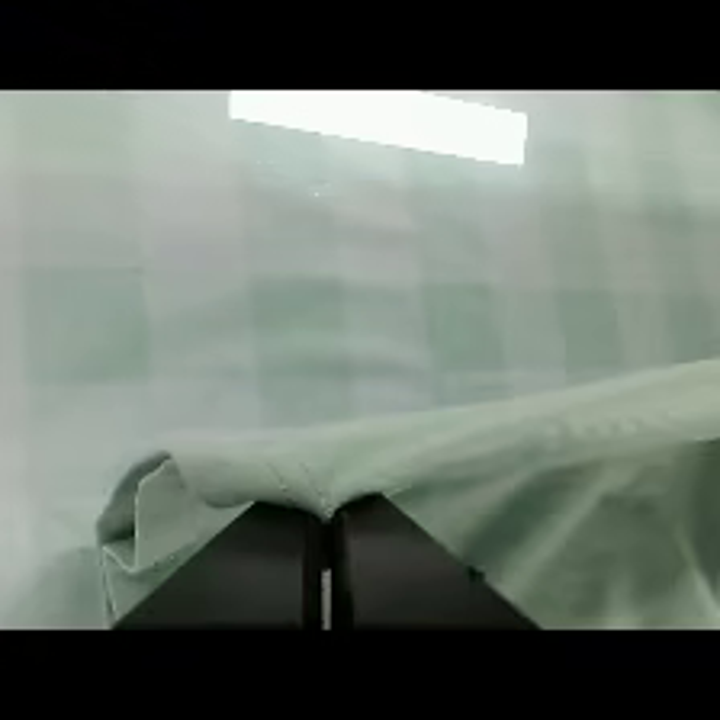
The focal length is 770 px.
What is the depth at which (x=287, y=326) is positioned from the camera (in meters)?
0.284

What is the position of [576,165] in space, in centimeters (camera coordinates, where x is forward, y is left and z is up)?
(39.4, -12.3, 10.6)

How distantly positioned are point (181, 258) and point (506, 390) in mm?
148

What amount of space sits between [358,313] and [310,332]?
2.4 centimetres

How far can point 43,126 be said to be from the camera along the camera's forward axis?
10.17 inches

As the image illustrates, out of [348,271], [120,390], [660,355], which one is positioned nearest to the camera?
[120,390]

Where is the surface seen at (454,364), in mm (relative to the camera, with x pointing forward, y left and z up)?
(317, -49, 3)

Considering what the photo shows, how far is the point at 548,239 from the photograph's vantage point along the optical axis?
369mm

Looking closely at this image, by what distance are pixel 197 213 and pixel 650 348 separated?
0.770 ft

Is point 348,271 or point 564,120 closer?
point 348,271

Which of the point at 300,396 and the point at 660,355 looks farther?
the point at 660,355

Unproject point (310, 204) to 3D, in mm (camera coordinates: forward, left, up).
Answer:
(304, 10, 66)

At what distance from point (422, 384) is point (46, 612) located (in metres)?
0.159

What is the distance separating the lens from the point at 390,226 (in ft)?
1.055

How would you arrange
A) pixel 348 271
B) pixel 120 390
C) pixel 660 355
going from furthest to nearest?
1. pixel 660 355
2. pixel 348 271
3. pixel 120 390

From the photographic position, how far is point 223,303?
27.4cm

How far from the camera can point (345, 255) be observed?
0.306 meters

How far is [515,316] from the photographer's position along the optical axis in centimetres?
34.2

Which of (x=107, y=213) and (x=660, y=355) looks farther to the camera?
(x=660, y=355)

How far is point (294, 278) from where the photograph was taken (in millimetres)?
291

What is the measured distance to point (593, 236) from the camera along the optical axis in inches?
15.24

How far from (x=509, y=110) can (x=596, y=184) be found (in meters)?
0.060
